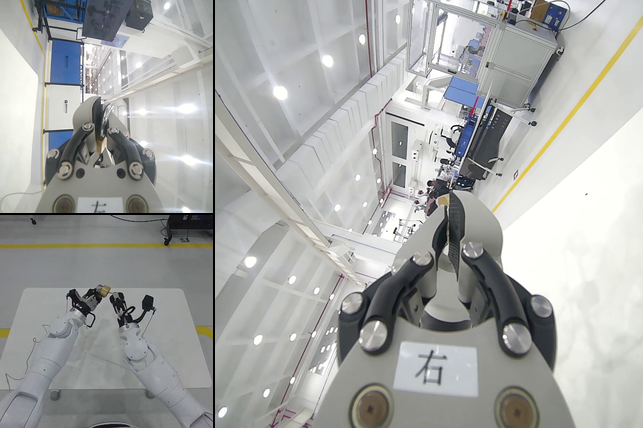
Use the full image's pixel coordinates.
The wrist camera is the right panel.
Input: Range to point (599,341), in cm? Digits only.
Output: 24.9
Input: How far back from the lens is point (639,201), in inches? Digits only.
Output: 9.6
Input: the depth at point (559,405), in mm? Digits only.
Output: 55
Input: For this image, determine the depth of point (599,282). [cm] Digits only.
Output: 27.4
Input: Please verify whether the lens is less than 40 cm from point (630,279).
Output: Yes.
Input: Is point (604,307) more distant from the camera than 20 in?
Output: No.
